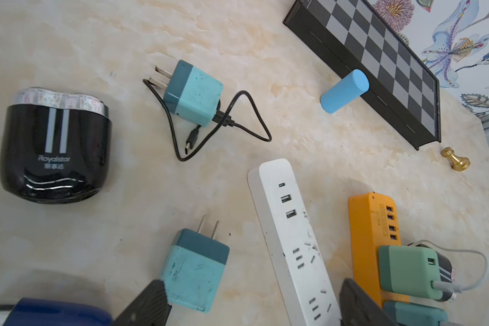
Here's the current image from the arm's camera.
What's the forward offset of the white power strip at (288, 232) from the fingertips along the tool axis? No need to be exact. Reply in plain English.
In the gripper's forward direction, the gap from the tips to the white power strip at (288, 232) measures 10 cm.
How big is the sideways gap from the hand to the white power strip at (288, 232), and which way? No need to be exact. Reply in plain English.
Measured left/right from the fingertips, the white power strip at (288, 232) sits 3 cm to the right.
